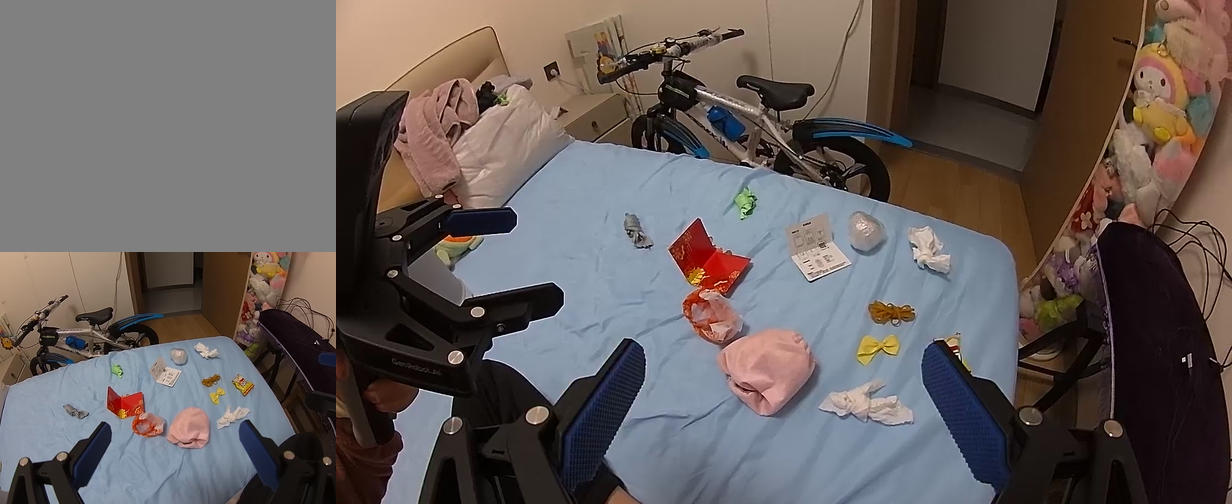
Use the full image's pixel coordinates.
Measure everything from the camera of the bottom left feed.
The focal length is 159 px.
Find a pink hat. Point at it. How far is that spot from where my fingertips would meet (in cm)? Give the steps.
Where the fingertips would meet: at (174, 420), depth ≈ 13.1 cm
Pink hat: at (190, 430), depth ≈ 42.0 cm
Ahead = object depth − fingertip depth = 42.0 − 13.1 = 28.9 cm
Right of the fingertips ≈ 4.4 cm
Down from the fingertips ≈ 10.7 cm
Straight-line distance = √(ahead² + right² + down²) = √(28.9² + 4.4² + 10.7²) = 31.1 cm
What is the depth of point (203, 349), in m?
0.674
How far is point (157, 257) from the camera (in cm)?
211.7
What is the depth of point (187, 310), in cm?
202.4
